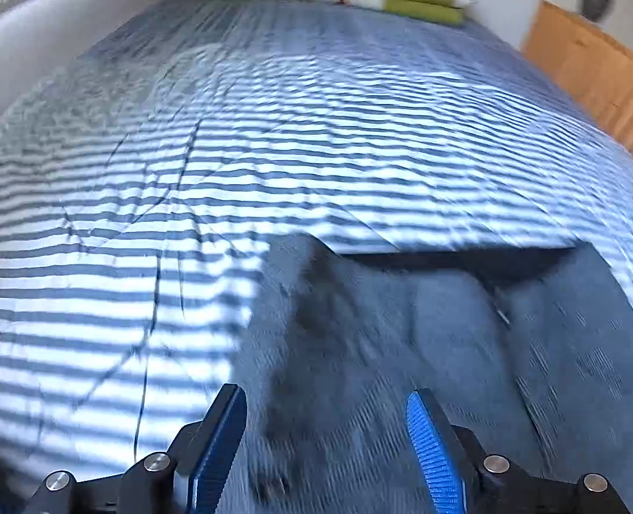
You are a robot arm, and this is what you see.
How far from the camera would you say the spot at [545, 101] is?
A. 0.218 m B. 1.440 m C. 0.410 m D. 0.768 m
D
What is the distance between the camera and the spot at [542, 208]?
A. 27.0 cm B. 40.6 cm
B
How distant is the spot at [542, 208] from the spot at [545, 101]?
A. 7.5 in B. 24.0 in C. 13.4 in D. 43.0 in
B
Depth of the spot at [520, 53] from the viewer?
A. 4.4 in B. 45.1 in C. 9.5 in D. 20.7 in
B
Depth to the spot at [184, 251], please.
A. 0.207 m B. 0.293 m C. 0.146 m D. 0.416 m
B
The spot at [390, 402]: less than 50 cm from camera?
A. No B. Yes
B
